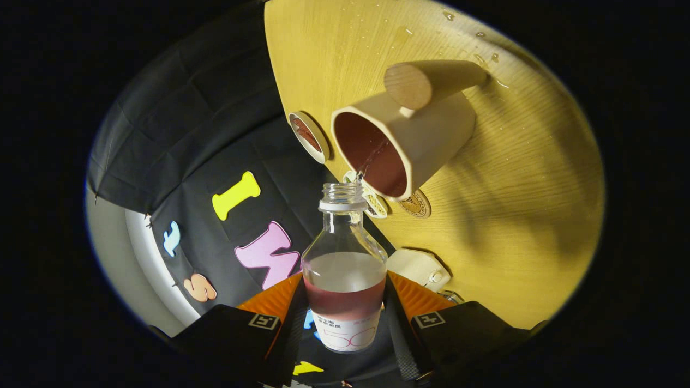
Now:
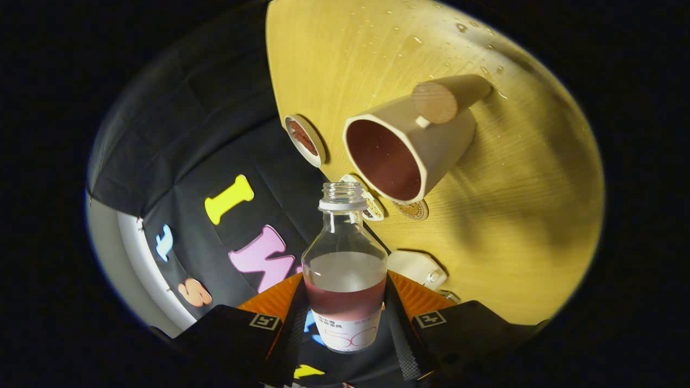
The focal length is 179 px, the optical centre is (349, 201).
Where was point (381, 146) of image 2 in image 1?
[374, 141]
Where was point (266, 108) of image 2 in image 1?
[272, 106]
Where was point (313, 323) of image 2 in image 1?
[313, 322]
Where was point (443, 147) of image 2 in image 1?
[433, 139]
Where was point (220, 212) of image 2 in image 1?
[227, 208]
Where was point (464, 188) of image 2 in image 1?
[467, 185]
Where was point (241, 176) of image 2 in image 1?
[248, 173]
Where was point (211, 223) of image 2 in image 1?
[218, 219]
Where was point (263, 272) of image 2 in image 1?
[268, 268]
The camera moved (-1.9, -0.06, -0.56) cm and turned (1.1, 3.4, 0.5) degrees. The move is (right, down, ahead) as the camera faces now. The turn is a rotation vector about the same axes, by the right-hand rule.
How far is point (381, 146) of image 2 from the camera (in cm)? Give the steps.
In image 1: (374, 141)
Lens distortion: too large to triangulate
Depth by eye ≈ 16.6 cm
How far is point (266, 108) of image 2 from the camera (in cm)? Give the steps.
In image 1: (272, 106)
Lens distortion: too large to triangulate
Depth by eye ≈ 81.1 cm
